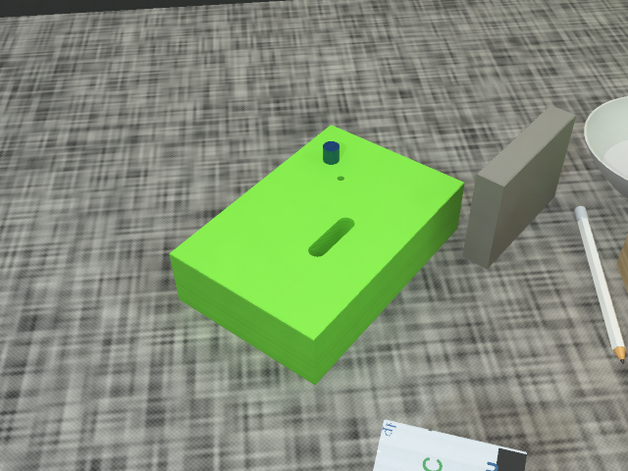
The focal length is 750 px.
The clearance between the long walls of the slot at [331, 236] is 1.1 cm.
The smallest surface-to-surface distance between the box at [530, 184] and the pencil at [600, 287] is 1.8 cm.
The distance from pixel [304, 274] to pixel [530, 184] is 15.5 cm.
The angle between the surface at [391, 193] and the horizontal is 0 deg.
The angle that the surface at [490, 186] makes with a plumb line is 1 deg.
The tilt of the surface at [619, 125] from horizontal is 53 deg.
